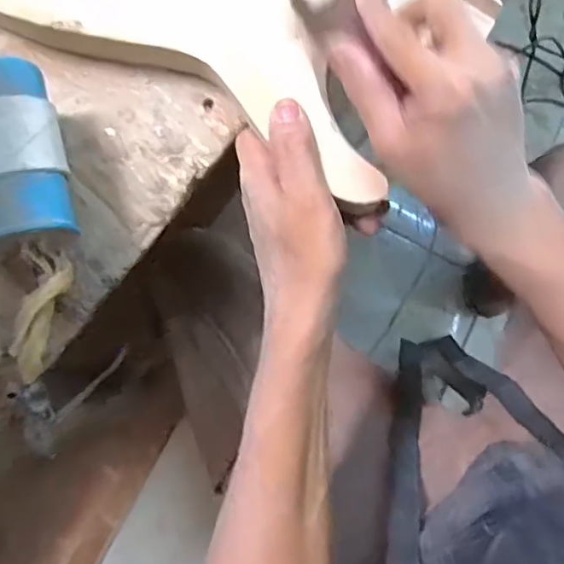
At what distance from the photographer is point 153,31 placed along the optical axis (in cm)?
34.2

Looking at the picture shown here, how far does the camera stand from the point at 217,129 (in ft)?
1.23

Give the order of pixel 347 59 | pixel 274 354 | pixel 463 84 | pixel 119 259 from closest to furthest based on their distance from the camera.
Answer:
pixel 463 84, pixel 347 59, pixel 274 354, pixel 119 259

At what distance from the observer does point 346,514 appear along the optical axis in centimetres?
50.1

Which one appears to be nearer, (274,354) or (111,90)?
(274,354)

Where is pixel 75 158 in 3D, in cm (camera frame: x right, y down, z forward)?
(-13.3, -8.2, 37.6)

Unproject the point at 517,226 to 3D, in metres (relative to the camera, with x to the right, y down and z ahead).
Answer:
(0.134, -0.032, 0.312)

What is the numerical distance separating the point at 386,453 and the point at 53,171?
36.3 cm

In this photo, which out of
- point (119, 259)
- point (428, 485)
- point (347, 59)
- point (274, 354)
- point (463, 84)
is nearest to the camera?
point (463, 84)

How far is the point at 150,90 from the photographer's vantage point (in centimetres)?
37.6

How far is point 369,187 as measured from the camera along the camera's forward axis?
0.33 meters

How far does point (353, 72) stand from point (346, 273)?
30.34 inches

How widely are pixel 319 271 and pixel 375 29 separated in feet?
0.44

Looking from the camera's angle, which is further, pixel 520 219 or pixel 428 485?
pixel 428 485

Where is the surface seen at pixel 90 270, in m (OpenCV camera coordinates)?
(-0.118, -0.010, 0.371)

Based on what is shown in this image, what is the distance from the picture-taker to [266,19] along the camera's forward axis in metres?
0.33

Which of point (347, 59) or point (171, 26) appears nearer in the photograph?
point (347, 59)

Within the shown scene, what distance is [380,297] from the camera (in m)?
1.06

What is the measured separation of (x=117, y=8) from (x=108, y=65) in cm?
4.5

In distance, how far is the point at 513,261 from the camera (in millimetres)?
318

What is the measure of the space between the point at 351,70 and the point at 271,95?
0.06 m

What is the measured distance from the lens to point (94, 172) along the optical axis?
1.233 feet

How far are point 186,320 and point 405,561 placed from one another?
0.26 m
